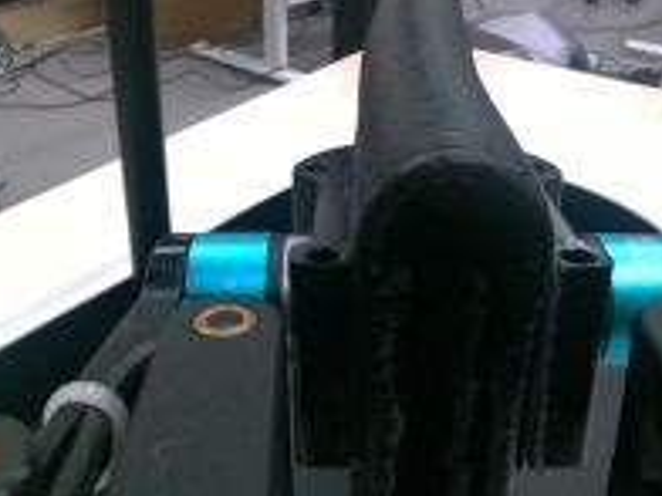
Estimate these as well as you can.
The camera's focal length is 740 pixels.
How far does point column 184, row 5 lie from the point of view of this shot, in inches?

About 93.1 in.

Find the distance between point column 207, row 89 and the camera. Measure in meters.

About 2.180 m.

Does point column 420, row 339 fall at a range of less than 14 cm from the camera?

Yep.

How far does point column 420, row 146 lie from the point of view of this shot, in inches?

About 2.9 in.

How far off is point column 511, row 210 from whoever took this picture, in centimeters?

About 7.0 cm.

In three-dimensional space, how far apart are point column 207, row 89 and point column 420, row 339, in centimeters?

About 219.1 cm.

